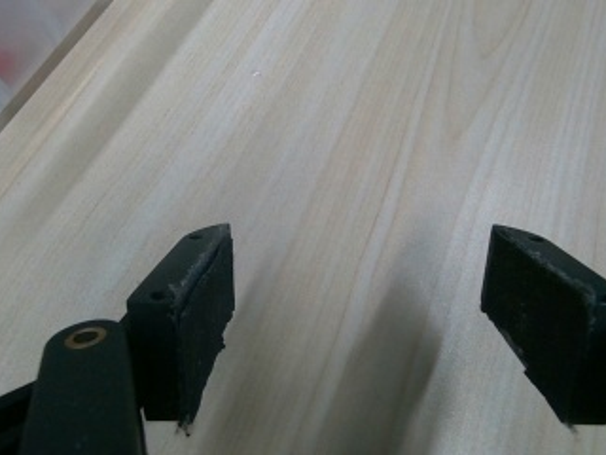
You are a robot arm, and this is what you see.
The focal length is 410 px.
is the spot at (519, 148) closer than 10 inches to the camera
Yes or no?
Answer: yes
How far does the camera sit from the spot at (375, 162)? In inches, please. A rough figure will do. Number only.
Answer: 5
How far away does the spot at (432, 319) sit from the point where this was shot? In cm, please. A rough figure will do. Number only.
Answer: 12
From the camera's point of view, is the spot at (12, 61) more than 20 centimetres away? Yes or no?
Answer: no
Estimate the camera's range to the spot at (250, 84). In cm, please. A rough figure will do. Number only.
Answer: 14
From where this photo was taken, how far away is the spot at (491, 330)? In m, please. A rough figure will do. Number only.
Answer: 0.12
